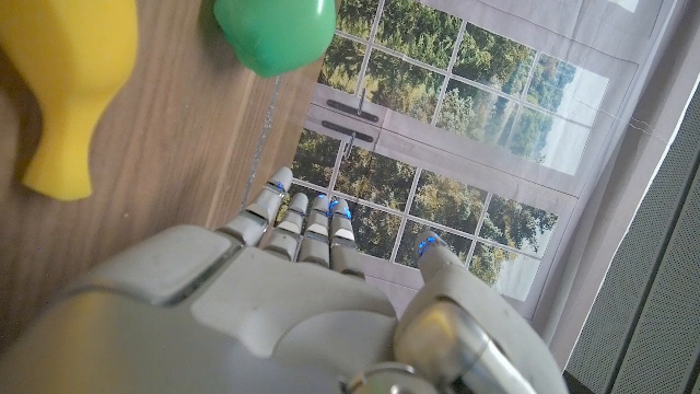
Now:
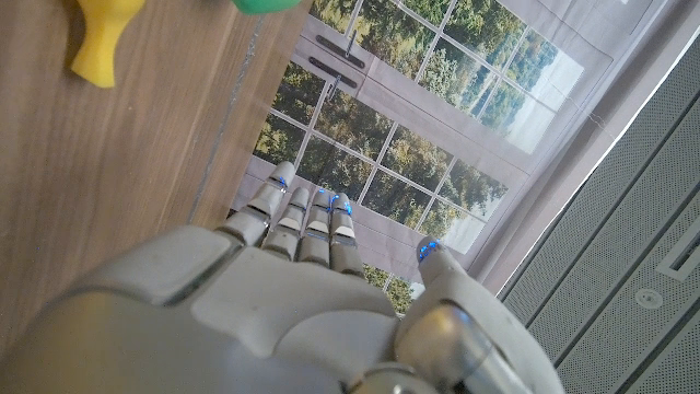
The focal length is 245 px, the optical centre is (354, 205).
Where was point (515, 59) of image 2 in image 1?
[532, 84]
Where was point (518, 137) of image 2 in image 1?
[556, 159]
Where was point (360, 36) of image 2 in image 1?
[370, 93]
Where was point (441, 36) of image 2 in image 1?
[451, 77]
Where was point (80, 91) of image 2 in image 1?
[44, 210]
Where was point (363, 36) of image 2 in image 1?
[373, 92]
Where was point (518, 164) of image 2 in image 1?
[563, 188]
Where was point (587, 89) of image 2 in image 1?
[619, 98]
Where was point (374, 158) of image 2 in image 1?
[401, 208]
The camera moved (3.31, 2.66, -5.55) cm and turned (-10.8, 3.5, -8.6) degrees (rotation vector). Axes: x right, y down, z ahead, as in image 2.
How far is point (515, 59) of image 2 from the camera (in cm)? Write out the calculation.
Match in image 1: (532, 84)
Lens distortion: small, but non-square pixels can throw off triangulation
Depth ≈ 62.6 cm
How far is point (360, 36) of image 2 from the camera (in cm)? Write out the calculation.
Match in image 1: (370, 93)
Lens distortion: small, but non-square pixels can throw off triangulation
Depth ≈ 57.7 cm
